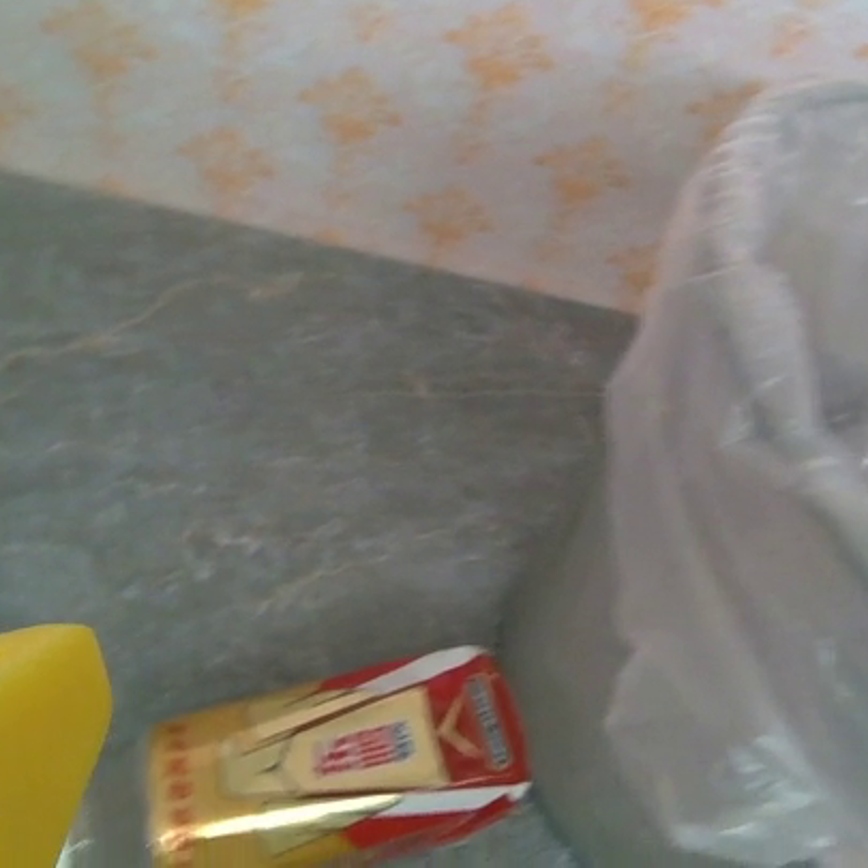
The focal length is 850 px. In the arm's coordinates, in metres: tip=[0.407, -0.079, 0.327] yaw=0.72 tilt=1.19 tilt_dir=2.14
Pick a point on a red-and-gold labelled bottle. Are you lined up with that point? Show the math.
Red-and-gold labelled bottle: pixel (341, 772)
Spot straight below the gripper: below the picture
Gap right in the picture ~ 0.013 m
Gap up in the picture ~ 0.050 m
Picture right, in the arm's axes = (cos(yaw), sin(yaw)) = (cos(0.72), sin(0.72)) = (0.752, 0.659)
Picture up, in the arm's axes = (-sin(yaw), cos(yaw)) = (-0.659, 0.752)
Move = gap right * picture right + gap up * picture up = 0.013 * (0.752, 0.659) + 0.050 * (-0.659, 0.752) = (-0.023, 0.046) m
Goal = tip + move = (0.407, -0.079) + (-0.023, 0.046) = (0.384, -0.033) m
Length of the move = sqrt((-0.023)**2 + 0.046**2) = 0.051 m
Lined up (within 0.02 m)? 0.051 >= 0.02, so no
